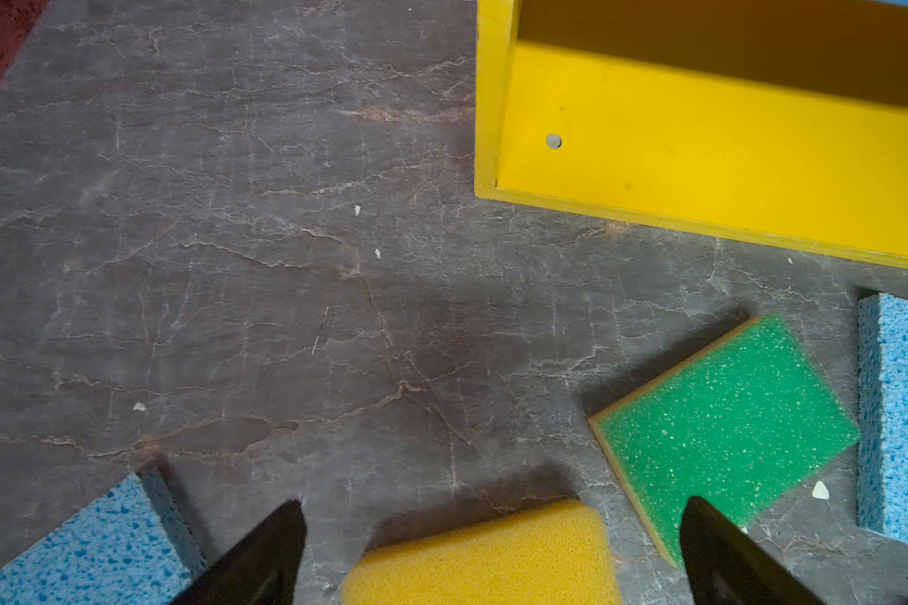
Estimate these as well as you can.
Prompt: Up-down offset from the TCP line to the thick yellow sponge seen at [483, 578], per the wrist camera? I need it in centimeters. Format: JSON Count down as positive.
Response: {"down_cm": 7.7}

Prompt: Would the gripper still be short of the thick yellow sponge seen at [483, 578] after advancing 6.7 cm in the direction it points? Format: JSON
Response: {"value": false}

